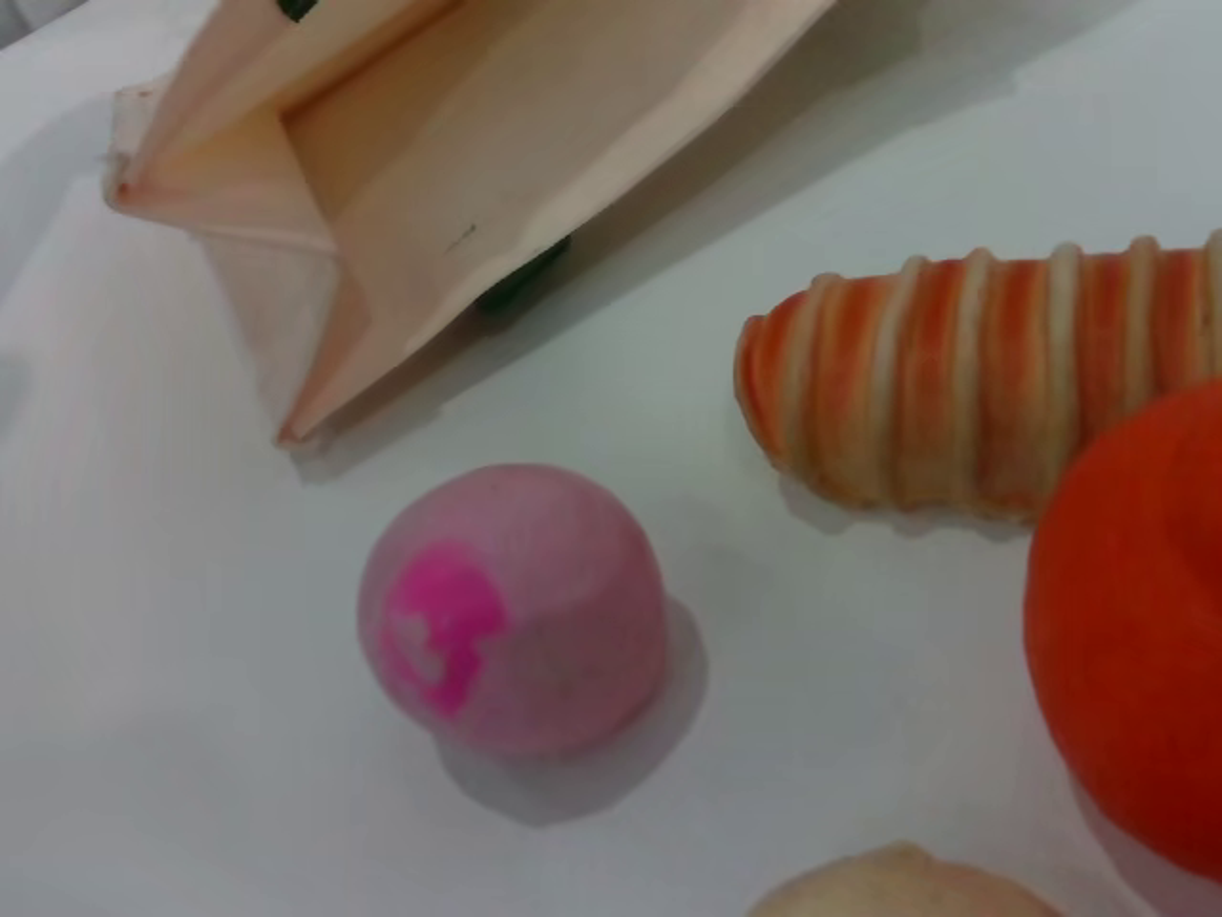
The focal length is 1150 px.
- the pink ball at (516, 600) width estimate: 6.1 centimetres
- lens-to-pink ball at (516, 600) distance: 21.8 centimetres
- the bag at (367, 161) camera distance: 43.0 centimetres
